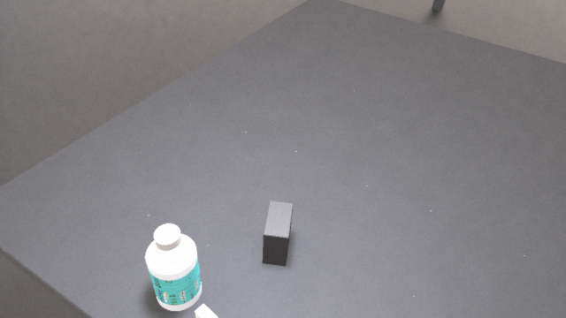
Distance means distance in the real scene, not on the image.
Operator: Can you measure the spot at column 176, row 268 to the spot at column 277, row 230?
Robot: About 144 mm
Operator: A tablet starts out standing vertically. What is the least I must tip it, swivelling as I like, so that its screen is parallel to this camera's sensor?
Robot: About 42 degrees
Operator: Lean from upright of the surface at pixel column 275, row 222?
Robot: About 90 degrees
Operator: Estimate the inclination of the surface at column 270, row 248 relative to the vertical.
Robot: About 0 degrees
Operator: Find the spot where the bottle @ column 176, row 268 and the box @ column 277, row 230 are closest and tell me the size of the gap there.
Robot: About 91 mm
